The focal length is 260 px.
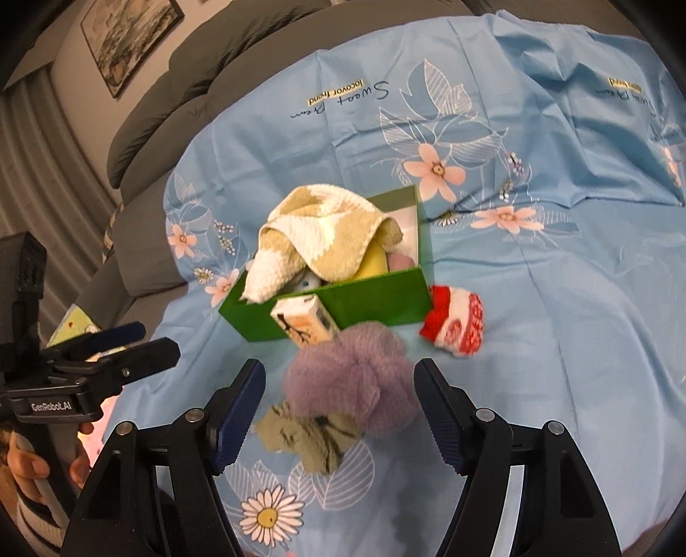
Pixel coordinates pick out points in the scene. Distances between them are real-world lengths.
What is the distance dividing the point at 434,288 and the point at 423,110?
0.874 feet

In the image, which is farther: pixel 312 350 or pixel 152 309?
pixel 152 309

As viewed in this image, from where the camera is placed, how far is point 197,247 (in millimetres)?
581

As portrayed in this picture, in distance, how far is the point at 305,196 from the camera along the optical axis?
12.76 inches

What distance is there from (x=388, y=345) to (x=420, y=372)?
11.6 centimetres

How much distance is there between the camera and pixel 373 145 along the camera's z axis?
0.356 m

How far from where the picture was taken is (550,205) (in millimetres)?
309

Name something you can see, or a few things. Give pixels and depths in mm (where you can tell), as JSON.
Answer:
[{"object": "purple mesh puff", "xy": [355, 385]}, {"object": "green scrunchie", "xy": [307, 439], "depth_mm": 184}, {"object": "small printed tissue pack", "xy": [307, 323], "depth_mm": 254}, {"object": "green box", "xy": [377, 300], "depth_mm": 253}, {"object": "grey sofa", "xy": [180, 77]}, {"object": "blue flowered sheet", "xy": [557, 300], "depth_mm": 201}]

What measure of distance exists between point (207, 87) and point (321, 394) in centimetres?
86.5

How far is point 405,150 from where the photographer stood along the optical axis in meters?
0.342

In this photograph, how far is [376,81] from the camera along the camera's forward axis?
303 mm

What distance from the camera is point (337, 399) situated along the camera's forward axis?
0.582 ft

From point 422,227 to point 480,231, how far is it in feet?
0.338

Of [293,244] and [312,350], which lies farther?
[293,244]

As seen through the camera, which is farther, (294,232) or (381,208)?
(381,208)

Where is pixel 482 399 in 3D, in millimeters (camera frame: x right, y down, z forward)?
(116, 87, 181)

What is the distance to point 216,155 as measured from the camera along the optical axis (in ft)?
1.495

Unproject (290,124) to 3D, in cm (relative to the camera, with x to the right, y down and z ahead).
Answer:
(-8.7, -28.9, 38.3)
